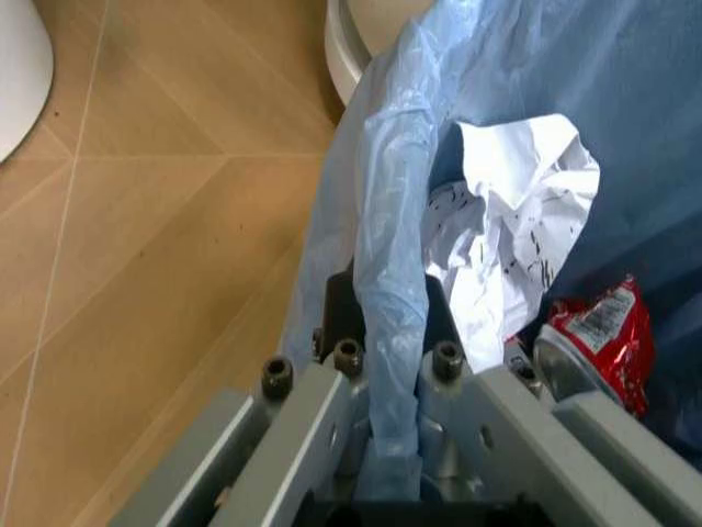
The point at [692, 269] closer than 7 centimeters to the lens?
no
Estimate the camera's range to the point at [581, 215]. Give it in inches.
roughly 6.8 inches
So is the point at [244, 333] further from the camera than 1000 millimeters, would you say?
no
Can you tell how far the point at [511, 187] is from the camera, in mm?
roughly 162 millimeters
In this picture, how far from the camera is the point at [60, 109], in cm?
roughly 49.8 centimeters
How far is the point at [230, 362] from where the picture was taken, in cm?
roughly 41.9 centimeters
